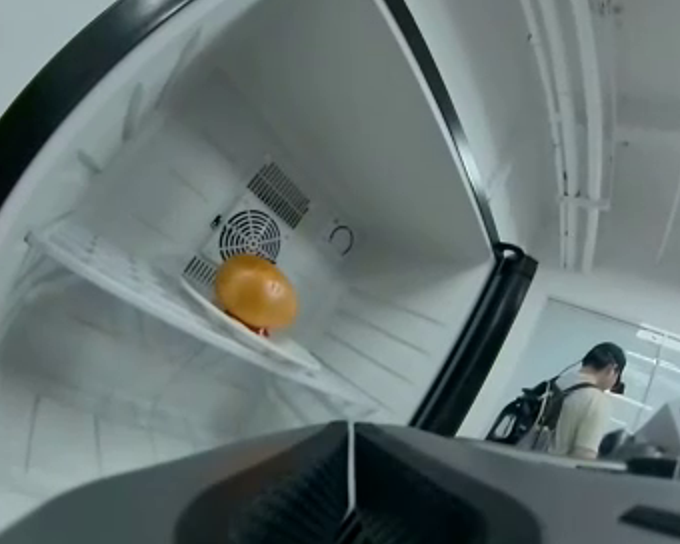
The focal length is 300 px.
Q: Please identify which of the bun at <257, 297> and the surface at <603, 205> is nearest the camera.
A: The bun at <257, 297>.
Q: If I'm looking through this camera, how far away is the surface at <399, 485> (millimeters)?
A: 78 millimeters.
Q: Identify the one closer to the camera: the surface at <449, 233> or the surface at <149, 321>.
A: The surface at <149, 321>.
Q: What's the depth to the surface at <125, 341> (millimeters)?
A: 294 millimeters.
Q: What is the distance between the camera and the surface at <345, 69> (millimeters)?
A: 224 millimeters.
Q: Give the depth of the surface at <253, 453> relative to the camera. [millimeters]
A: 78 millimeters.
